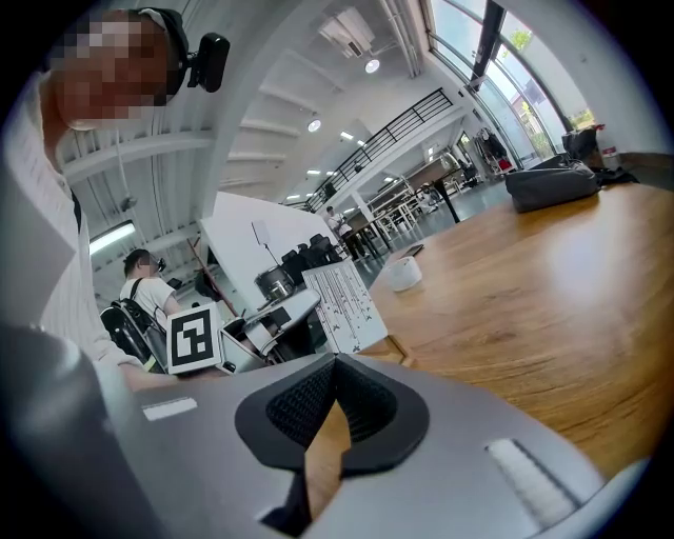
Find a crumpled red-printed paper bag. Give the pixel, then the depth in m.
Can't see any crumpled red-printed paper bag
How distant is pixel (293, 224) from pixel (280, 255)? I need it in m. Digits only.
1.26
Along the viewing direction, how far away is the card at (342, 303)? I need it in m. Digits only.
0.23
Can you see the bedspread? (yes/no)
No
